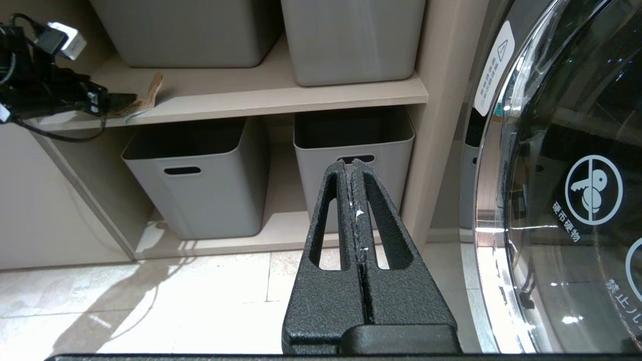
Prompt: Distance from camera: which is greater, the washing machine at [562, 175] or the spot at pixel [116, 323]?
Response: The spot at pixel [116, 323] is the farther one.

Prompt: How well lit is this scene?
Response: It is fairly well lit, with bright light on the floor and dimmer areas inside the shelves.

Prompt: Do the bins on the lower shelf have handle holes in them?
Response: Yes, they do.

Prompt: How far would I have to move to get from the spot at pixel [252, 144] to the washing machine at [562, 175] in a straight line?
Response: Just about 26.0in.

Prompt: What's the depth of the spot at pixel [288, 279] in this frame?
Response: It's 32.5in away.

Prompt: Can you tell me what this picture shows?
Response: A black gripper points toward beige shelves holding grey bins above a pale tiled floor, with a glossy round appliance door on the right and a dark device with cables at the upper left.

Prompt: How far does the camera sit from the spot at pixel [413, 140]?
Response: Roughly 26.2in from the viewpoint.

